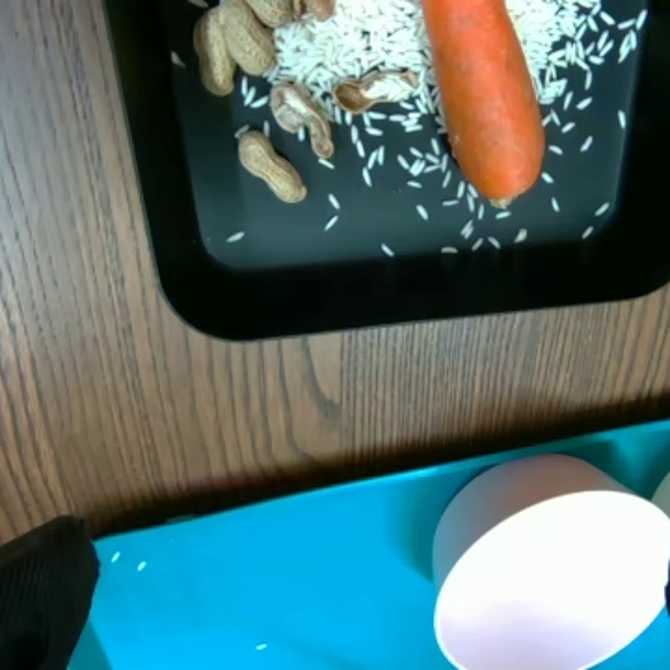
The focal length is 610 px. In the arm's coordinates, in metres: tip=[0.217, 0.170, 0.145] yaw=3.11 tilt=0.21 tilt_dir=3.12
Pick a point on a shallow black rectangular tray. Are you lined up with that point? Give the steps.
Shallow black rectangular tray: at (304, 281)
Going straight down, the gripper lands at: (297, 254)
Error right in the picture ≈ 0.001 m
Error up in the picture ≈ -0.010 m
Picture right, in the arm's axes = (cos(yaw), sin(yaw)) = (cos(3.11), sin(3.11)) = (-1.000, 0.032)
Picture up, in the arm's axes = (-sin(yaw), cos(yaw)) = (-0.032, -1.000)
Move = error right × picture right + error up × picture up = 0.001 × (-1.000, 0.032) + (-0.010) × (-0.032, -1.000) = (-0.001, 0.010) m
Goal = tip + move = (0.217, 0.170) + (-0.001, 0.010) = (0.216, 0.180) m
Length of the move = √((-0.001)² + 0.010²) = 0.010 m
Lined up (within 0.02 m)? 0.010 < 0.02, so yes
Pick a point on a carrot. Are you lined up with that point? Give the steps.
Carrot: at (486, 86)
Going straight down, the gripper lands at: (297, 254)
Error right in the picture ≈ 0.058 m
Error up in the picture ≈ 0.060 m
Picture right, in the arm's axes = (cos(yaw), sin(yaw)) = (cos(3.11), sin(3.11)) = (-1.000, 0.032)
Picture up, in the arm's axes = (-sin(yaw), cos(yaw)) = (-0.032, -1.000)
Move = error right × picture right + error up × picture up = 0.058 × (-1.000, 0.032) + 0.060 × (-0.032, -1.000) = (-0.060, -0.058) m
Goal = tip + move = (0.217, 0.170) + (-0.060, -0.058) = (0.157, 0.112) m
Length of the move = √((-0.060)² + (-0.058)²) = 0.083 m
Lined up (within 0.02 m)? 0.083 ≥ 0.02, so no
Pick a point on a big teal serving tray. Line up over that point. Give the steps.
Big teal serving tray: at (280, 583)
Going straight down, the gripper lands at: (297, 254)
Error right in the picture ≈ -0.018 m
Error up in the picture ≈ -0.171 m
Picture right, in the arm's axes = (cos(yaw), sin(yaw)) = (cos(3.11), sin(3.11)) = (-1.000, 0.032)
Picture up, in the arm's axes = (-sin(yaw), cos(yaw)) = (-0.032, -1.000)
Move = error right × picture right + error up × picture up = -0.018 × (-1.000, 0.032) + (-0.171) × (-0.032, -1.000) = (0.023, 0.170) m
Goal = tip + move = (0.217, 0.170) + (0.023, 0.170) = (0.240, 0.340) m
Length of the move = √(0.023² + 0.170²) = 0.172 m
Lined up before the move (within 0.02 m)? 0.172 ≥ 0.02, so no
